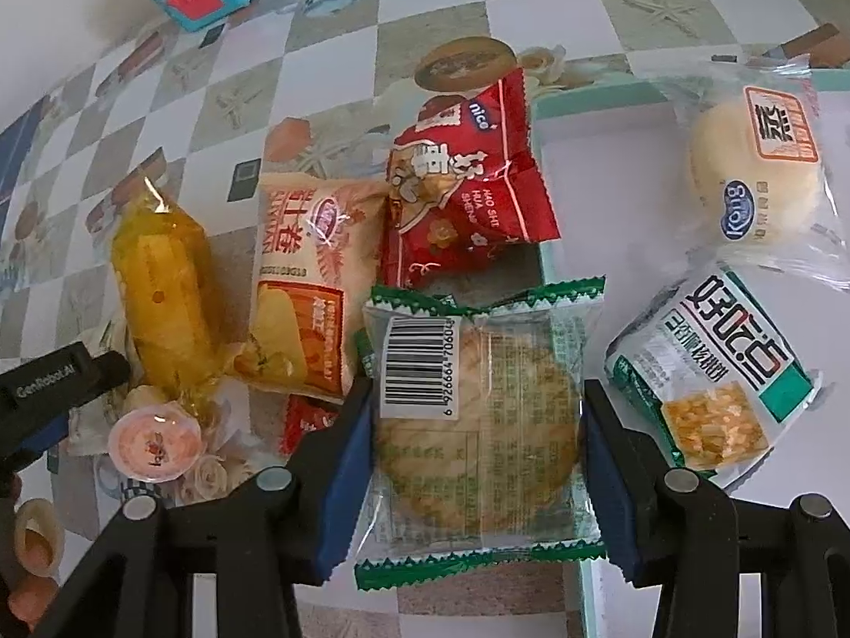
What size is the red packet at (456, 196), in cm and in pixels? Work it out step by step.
Physical size ≈ 5.8 cm
Edge pixels: (438, 113), (473, 268)
Apparent size = √((473 − 438)² + (268 − 113)²) = 159 px
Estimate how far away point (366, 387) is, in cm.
10.8
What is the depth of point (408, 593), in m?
0.153
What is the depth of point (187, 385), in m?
0.178
